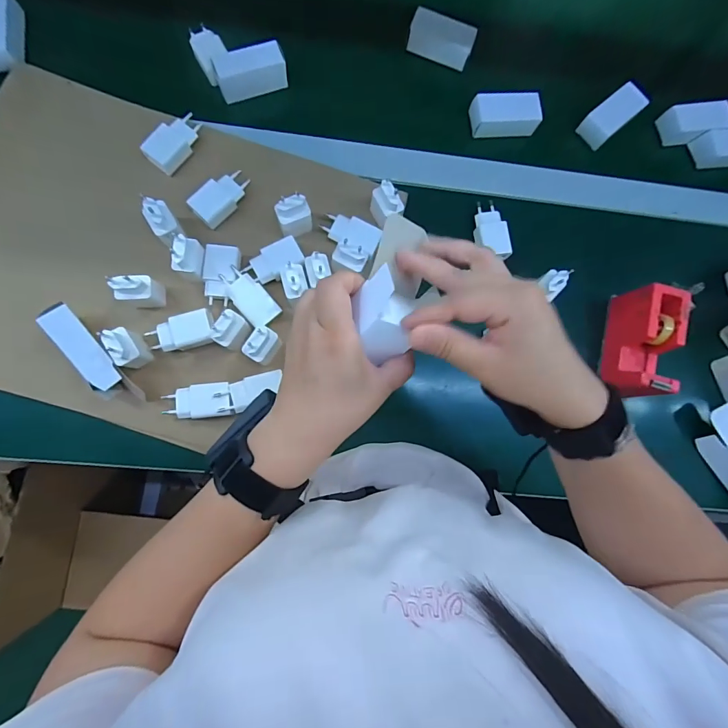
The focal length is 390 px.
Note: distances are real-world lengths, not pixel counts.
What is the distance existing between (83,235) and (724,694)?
0.747 meters

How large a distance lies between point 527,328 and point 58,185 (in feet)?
2.082

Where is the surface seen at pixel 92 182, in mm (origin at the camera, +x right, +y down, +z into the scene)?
(-386, -258, 560)

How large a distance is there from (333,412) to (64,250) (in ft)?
1.743

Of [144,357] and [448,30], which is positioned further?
[448,30]

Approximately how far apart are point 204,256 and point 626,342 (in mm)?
535

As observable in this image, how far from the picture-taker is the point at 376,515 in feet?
0.843

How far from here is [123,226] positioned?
0.597 metres

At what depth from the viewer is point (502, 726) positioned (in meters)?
0.145

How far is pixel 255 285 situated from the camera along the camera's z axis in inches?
18.78

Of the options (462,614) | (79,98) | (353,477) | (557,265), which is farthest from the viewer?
(557,265)

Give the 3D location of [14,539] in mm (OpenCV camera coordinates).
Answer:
(-607, 305, 684)

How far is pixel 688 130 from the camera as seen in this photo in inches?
22.28

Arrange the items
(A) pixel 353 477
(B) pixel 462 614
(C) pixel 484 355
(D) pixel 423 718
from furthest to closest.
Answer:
(A) pixel 353 477 > (C) pixel 484 355 > (B) pixel 462 614 > (D) pixel 423 718

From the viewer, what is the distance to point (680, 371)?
1.874ft

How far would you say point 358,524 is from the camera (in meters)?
0.244

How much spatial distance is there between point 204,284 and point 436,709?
0.456 m

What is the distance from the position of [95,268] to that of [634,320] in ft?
2.428

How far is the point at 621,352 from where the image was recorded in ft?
1.637

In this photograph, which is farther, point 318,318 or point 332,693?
point 318,318

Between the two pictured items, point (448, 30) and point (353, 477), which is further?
point (448, 30)

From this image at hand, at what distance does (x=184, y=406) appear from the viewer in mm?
455

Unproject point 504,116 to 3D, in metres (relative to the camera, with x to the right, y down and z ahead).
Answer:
(0.194, -0.342, 0.544)
